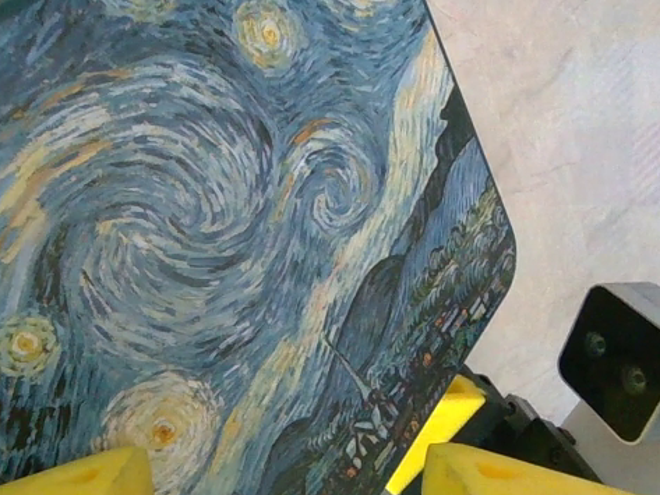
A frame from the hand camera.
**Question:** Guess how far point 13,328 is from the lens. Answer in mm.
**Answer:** 74

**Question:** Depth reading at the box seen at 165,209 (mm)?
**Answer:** 90

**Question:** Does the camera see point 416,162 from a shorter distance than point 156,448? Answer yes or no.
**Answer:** No

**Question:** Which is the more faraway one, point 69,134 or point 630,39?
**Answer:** point 630,39

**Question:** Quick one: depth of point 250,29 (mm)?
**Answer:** 99

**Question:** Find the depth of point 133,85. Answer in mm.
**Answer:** 84

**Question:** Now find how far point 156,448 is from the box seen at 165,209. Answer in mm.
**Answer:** 41

